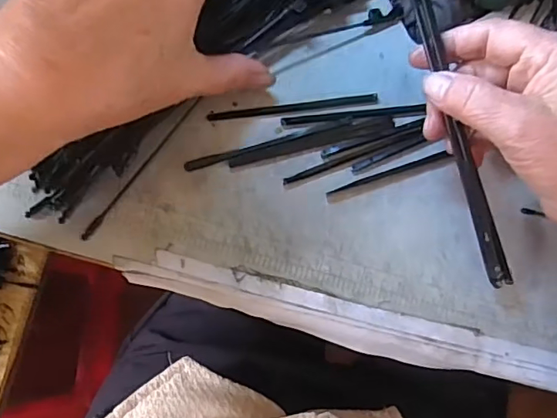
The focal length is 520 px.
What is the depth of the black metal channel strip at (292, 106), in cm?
30.2
